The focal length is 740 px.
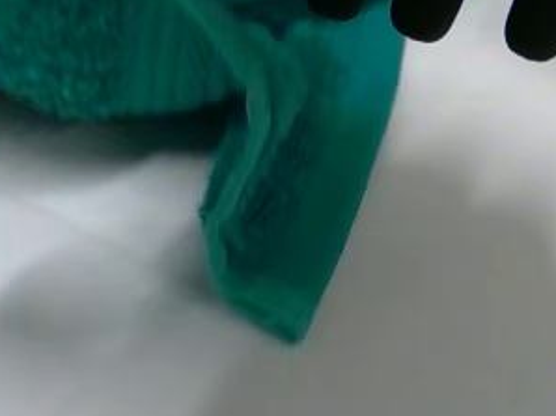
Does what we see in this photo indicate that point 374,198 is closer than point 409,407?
No

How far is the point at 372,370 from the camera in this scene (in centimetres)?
14.4

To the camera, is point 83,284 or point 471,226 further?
point 471,226

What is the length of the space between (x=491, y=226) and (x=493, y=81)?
0.082 meters

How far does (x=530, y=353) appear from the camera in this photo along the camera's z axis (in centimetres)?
15.4

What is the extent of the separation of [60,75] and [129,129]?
0.087 feet

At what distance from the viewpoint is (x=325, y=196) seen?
0.590ft

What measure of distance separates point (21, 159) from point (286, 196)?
65mm

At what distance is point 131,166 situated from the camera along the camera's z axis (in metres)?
0.181

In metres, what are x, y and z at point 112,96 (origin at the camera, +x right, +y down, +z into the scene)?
(-0.041, -0.028, 0.178)

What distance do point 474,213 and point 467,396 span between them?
6.0cm

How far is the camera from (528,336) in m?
0.158

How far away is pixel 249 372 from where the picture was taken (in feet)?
0.454

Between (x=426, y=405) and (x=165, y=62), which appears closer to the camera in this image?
(x=426, y=405)

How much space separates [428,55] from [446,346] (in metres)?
0.135

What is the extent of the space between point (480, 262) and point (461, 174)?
0.117 ft

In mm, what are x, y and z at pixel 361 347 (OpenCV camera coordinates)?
(16, 28, 148)

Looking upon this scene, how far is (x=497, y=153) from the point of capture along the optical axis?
0.215 m

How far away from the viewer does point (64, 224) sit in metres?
0.161

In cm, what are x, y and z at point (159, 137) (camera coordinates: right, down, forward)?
(-3.1, -1.9, 19.2)

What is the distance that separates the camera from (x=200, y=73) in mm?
176
